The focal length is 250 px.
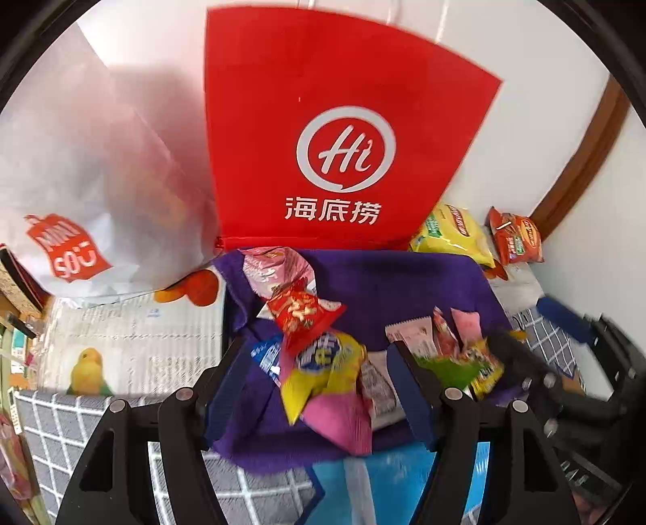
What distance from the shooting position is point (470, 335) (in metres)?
0.242

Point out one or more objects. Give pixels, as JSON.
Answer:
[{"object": "grey checked cloth", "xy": [53, 428]}]

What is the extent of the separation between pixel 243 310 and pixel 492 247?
1.552 ft

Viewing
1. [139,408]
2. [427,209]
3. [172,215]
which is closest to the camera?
[139,408]

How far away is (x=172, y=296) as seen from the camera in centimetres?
24.7

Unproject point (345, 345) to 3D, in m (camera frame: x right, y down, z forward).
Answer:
(0.020, 0.047, 0.177)

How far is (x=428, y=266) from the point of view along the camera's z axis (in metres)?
0.306

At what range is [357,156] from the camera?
187 millimetres

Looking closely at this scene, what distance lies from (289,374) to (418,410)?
115 millimetres

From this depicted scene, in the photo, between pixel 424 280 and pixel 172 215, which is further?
pixel 424 280

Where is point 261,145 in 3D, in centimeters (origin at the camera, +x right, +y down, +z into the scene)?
(-4.4, -10.4, 16.8)

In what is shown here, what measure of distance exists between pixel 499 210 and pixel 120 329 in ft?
2.246

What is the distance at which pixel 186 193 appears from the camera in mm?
217

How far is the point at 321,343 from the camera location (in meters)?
0.175

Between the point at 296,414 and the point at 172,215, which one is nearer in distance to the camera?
the point at 296,414

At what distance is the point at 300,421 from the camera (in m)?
0.190

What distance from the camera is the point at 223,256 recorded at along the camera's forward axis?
0.244 metres

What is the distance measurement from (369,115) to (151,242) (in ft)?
0.703
